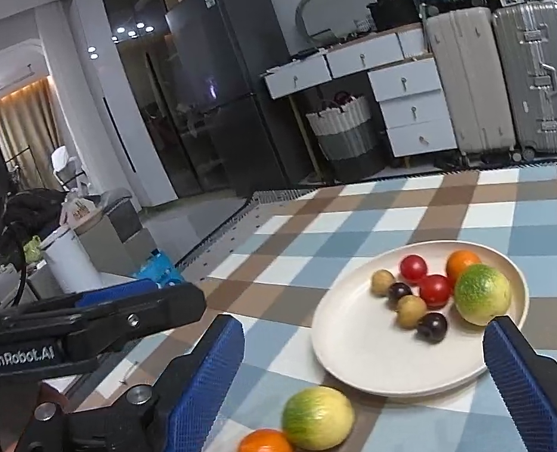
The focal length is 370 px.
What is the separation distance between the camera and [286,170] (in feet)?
7.953

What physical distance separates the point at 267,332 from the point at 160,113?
10.306ft

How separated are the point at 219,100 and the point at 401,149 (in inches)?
51.12

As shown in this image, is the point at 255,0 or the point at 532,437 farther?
the point at 255,0

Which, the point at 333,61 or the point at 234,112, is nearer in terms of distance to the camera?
the point at 333,61

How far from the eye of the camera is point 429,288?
323 mm

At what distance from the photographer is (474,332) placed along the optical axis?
280 millimetres

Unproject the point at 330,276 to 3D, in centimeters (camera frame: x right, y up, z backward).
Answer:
(6.8, -6.7, -48.0)

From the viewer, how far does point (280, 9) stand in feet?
7.633

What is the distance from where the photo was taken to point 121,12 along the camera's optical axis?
9.216 ft

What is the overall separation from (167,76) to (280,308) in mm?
2934

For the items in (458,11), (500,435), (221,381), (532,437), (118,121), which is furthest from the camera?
(118,121)

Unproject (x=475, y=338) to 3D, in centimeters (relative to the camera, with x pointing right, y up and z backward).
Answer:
(16.6, -10.0, -27.3)

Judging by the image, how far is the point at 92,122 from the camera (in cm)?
352.8

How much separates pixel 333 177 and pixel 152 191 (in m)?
2.088

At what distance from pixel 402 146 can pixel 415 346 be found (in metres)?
1.807

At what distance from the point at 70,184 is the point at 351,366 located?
445.0 centimetres

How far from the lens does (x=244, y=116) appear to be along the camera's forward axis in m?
2.370

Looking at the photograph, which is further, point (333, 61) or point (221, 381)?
point (333, 61)

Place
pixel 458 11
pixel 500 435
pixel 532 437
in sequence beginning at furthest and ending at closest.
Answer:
1. pixel 458 11
2. pixel 500 435
3. pixel 532 437

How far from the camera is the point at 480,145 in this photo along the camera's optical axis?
1.629m

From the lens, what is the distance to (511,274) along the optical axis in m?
0.291

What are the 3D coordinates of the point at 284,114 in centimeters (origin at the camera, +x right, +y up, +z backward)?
(2.3, 74.5, -238.9)
